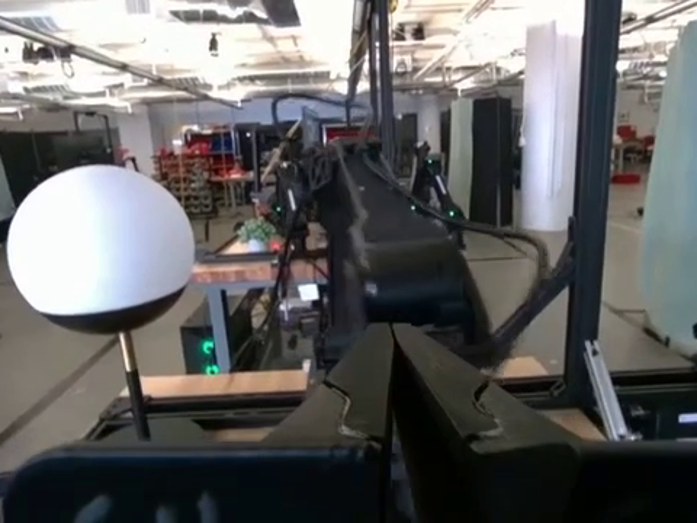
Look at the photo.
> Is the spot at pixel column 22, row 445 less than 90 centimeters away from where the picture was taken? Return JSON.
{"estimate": false}
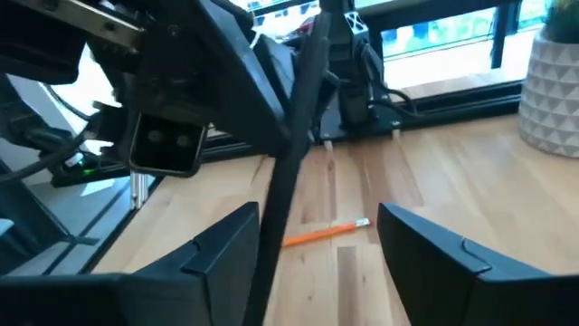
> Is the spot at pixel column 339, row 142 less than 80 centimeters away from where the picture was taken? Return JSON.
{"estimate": true}
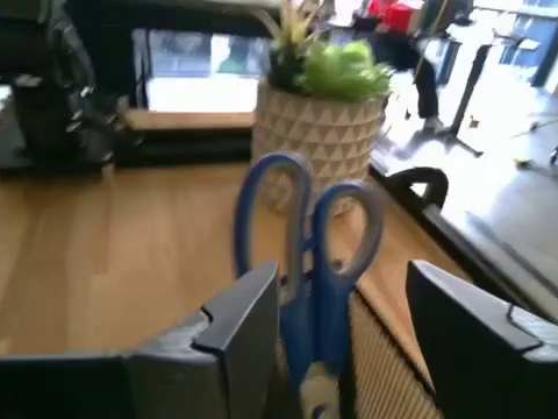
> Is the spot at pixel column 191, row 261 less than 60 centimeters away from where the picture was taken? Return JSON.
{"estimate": true}
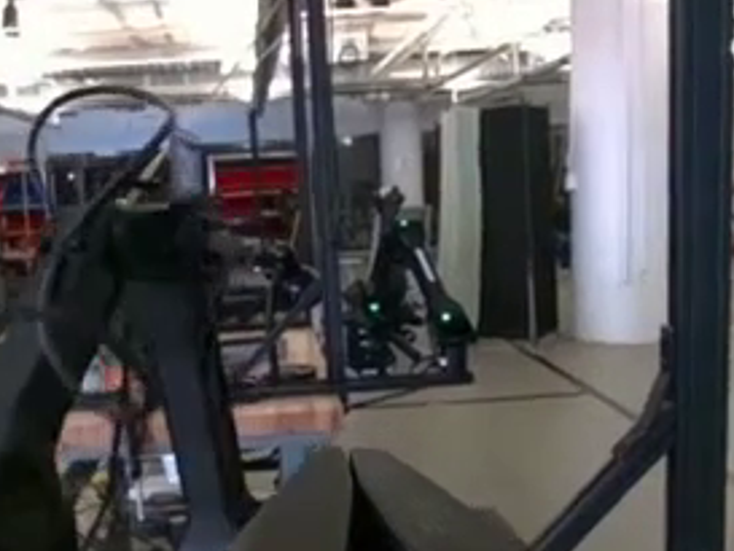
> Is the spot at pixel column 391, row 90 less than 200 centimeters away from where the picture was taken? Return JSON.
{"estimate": false}
